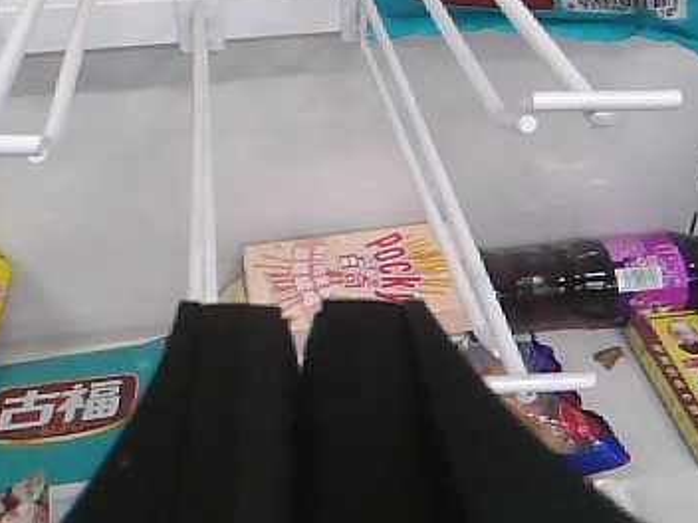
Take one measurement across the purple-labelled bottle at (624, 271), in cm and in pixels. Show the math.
Real size ≈ 5.6 cm
Opposite edges: (621, 234), (628, 313)
Apparent size = √((628 − 621)² + (313 − 234)²) = 79 px
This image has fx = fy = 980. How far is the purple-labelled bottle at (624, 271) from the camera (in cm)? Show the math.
Depth = focal length × real size / apparent size = 980 × 5.6 / 79 = 69.5 cm
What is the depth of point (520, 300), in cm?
68.3
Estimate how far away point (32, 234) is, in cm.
65.4
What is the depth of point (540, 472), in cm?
8.3
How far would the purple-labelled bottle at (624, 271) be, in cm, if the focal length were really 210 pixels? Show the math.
Depth = focal length × real size / apparent size = 210 × 5.6 / 79 = 14.9 cm
